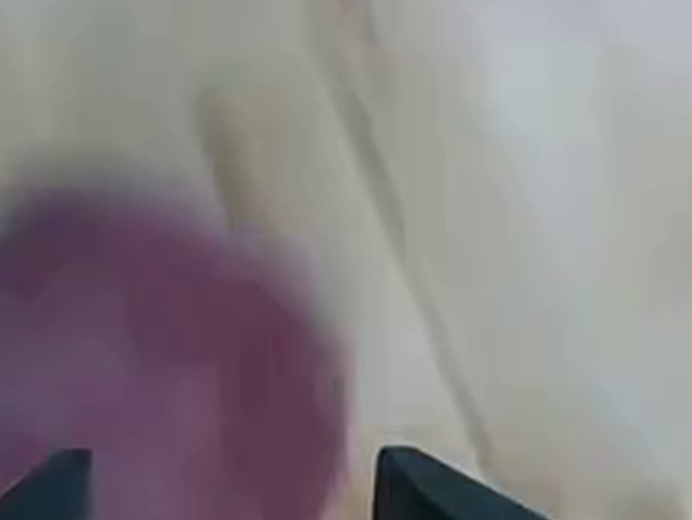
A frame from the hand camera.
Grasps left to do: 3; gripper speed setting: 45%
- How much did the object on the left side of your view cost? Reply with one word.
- Unknown
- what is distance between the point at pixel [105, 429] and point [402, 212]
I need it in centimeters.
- approx. 10.8 cm
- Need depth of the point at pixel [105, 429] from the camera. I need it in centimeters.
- approx. 27.1 cm
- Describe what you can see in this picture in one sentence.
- A blurry, rounded purple-maroon object fills the lower left, in front of a pale, whitish surface with a darker line running diagonally across it, and two dark gripper tips show at the bottom edge.
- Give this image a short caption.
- Blurry purple object near gripper tips
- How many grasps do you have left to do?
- 3 grasps
